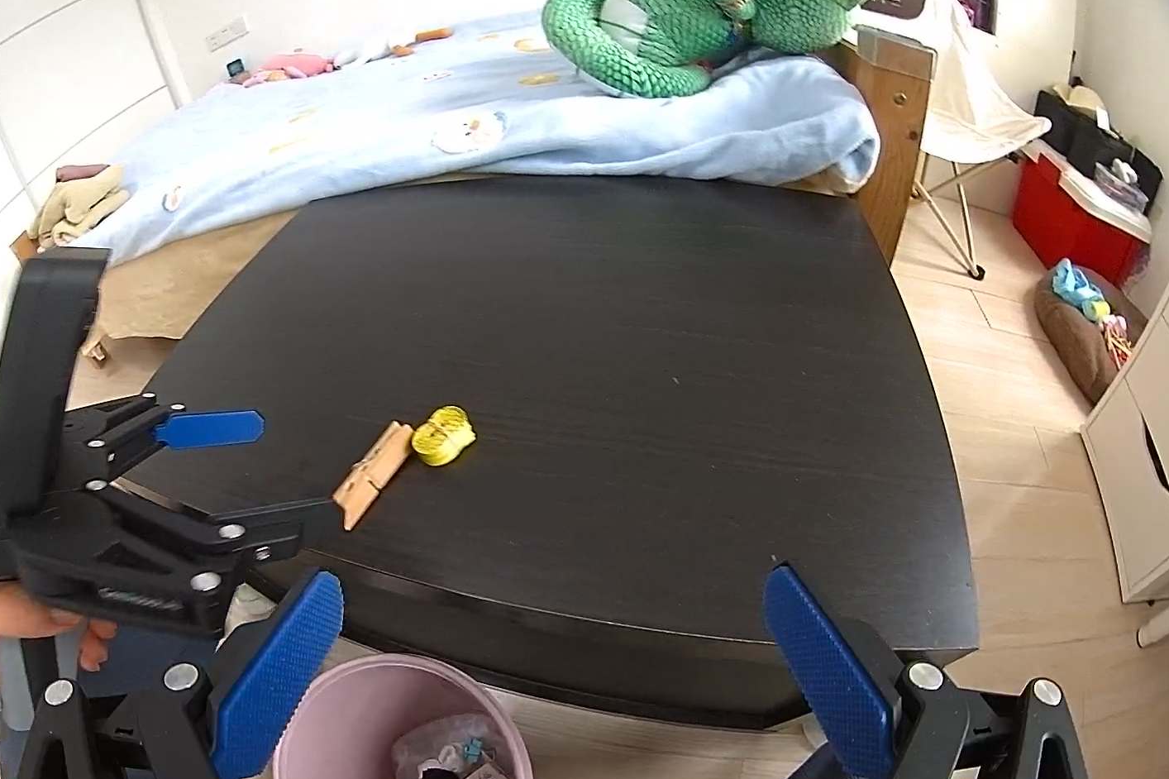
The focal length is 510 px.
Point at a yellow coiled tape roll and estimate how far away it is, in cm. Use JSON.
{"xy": [445, 435], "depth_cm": 24.3}
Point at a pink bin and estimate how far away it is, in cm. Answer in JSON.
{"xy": [402, 776], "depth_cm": 43.5}
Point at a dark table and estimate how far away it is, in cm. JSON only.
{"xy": [592, 338], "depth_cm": 29.0}
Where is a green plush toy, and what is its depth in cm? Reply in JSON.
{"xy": [675, 24], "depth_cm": 40.7}
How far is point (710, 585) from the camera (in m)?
0.190
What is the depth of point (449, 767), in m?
0.433
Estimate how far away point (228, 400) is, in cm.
31.1
